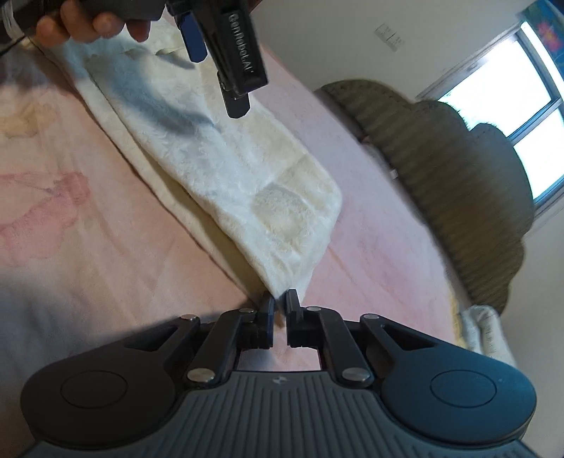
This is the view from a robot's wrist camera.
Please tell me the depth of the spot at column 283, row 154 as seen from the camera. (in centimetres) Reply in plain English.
Somewhere near 26.0 centimeters.
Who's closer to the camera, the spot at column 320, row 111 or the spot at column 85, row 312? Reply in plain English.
Looks like the spot at column 85, row 312.
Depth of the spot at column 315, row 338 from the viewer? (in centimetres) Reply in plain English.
Depth: 9.6 centimeters.
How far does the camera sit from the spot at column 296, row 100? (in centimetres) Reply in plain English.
51.7 centimeters from the camera.
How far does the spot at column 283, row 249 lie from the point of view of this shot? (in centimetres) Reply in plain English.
17.0 centimeters from the camera.
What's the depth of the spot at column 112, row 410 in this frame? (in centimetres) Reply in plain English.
I'd estimate 3.8 centimeters.
